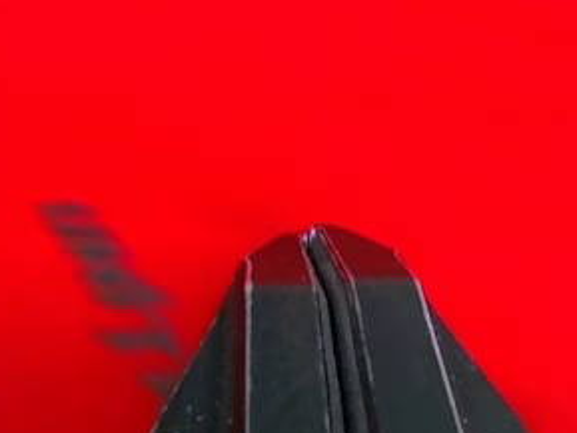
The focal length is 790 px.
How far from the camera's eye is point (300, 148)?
110 millimetres

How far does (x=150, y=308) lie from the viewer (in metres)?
0.093

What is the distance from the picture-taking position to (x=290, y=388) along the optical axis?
62 mm

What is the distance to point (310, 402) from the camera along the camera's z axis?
0.061 m

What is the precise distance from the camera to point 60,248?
0.098 m

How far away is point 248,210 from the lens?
4.02 inches

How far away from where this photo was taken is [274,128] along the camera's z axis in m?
0.112

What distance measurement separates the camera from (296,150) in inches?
4.33

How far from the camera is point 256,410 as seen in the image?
6.1cm
